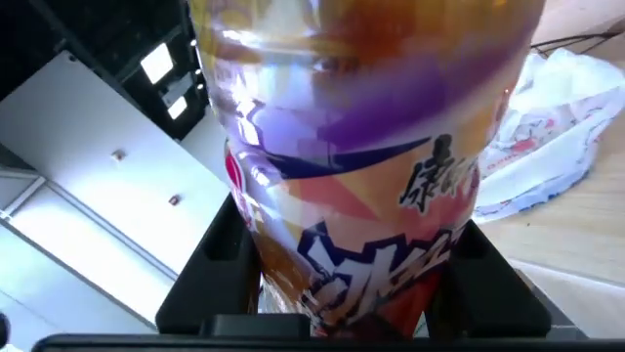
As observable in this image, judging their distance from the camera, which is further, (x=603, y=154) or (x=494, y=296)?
(x=603, y=154)

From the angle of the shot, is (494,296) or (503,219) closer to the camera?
(494,296)

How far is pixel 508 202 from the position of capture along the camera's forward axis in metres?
0.42

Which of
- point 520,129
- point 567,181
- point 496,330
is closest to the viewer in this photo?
point 496,330

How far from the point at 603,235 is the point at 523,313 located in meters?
0.38

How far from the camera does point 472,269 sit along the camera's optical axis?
0.256 ft

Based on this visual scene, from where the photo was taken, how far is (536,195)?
404 millimetres

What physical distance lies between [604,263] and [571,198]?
3.97 inches

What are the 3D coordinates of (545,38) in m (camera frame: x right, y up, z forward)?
(0.493, 0.287, 0.665)

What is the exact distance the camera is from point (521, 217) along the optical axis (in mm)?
429

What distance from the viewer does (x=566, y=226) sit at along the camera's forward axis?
37.0 centimetres

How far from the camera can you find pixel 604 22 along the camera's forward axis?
0.57 metres

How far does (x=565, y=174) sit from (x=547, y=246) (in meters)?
0.09

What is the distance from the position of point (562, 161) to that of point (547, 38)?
428 millimetres

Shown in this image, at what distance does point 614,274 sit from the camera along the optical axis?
30.0 cm

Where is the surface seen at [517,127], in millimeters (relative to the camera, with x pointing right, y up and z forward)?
(360, 83, 554)

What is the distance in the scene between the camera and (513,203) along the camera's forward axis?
42.1cm

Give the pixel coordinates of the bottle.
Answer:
[371,196]
